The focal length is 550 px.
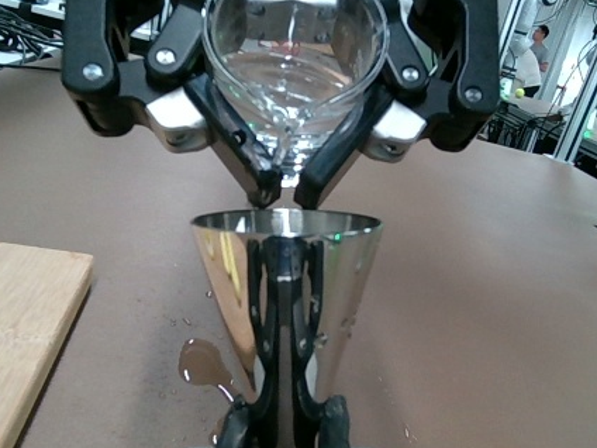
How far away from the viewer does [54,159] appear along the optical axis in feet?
1.768

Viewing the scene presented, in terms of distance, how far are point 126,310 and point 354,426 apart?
0.152 meters

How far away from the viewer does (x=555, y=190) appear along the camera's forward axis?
39.47 inches

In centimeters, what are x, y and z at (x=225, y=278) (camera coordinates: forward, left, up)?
(12.7, 1.7, -1.2)

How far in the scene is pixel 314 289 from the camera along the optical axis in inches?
4.77

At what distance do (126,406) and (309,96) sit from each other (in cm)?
17.6

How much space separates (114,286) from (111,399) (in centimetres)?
10.6

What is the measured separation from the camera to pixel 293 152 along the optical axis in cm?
17.4

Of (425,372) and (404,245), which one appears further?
(404,245)

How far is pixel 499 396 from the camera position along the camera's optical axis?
13.38 inches

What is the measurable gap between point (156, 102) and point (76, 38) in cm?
3.2

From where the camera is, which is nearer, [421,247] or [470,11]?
[470,11]

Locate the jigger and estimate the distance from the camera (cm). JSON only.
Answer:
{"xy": [286, 279], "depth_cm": 11.9}

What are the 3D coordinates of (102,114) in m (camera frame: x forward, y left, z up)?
(0.181, 0.064, 0.036)

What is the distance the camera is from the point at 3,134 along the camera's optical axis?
572 millimetres

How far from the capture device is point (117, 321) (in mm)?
322

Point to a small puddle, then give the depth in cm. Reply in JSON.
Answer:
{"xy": [199, 364], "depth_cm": 30.4}

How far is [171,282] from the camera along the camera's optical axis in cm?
37.7

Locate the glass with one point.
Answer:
(294, 40)

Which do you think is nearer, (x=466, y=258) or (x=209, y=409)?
(x=209, y=409)
